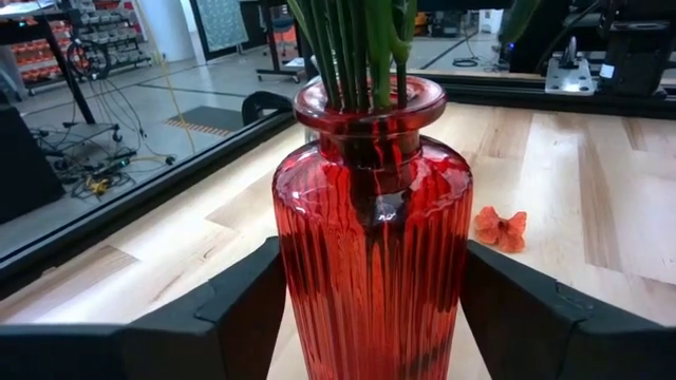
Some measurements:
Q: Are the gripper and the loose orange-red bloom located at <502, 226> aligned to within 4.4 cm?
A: No.
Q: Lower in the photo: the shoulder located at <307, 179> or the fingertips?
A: The fingertips.
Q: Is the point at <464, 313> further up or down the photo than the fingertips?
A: Down.
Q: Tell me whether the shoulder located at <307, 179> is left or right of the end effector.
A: Left.
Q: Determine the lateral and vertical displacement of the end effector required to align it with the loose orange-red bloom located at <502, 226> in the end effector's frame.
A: Right by 9.6 cm, down by 4.2 cm.
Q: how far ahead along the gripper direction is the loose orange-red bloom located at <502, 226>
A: Approximately 10.8 cm.
